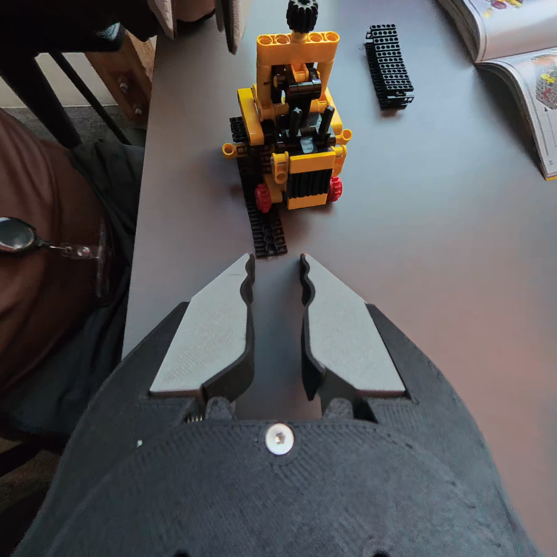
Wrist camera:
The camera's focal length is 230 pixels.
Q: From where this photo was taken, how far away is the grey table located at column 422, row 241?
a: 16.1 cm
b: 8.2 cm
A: a
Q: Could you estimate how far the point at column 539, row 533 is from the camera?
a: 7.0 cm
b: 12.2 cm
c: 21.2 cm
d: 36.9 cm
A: b
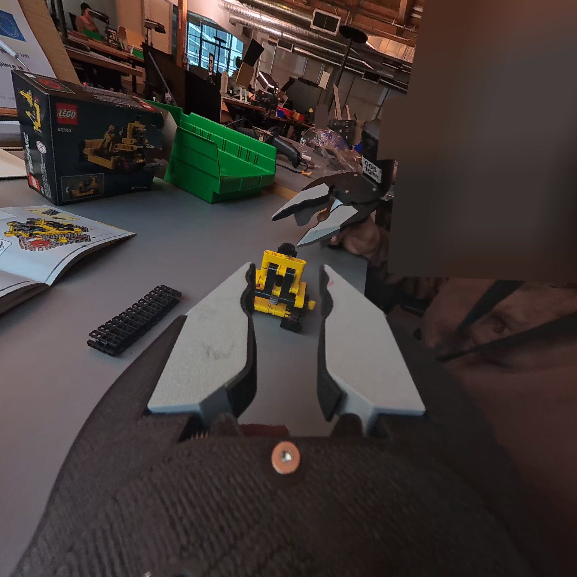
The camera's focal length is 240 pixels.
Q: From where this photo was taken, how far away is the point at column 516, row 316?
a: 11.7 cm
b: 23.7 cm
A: b
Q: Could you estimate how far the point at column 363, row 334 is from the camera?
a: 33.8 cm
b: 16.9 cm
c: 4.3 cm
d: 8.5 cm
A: d
